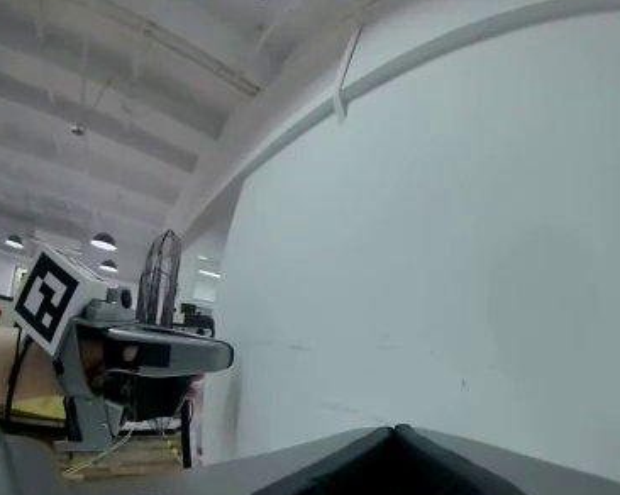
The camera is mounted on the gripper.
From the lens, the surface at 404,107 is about 85.0 centimeters away.
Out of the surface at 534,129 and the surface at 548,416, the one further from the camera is the surface at 534,129.
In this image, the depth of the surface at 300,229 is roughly 107.0 centimeters.
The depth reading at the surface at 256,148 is 184.4 centimeters.
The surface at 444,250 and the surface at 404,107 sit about 61.0 centimeters from each other.
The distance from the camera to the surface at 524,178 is 42.7 centimeters.
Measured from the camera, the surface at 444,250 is 52.9 centimeters away.
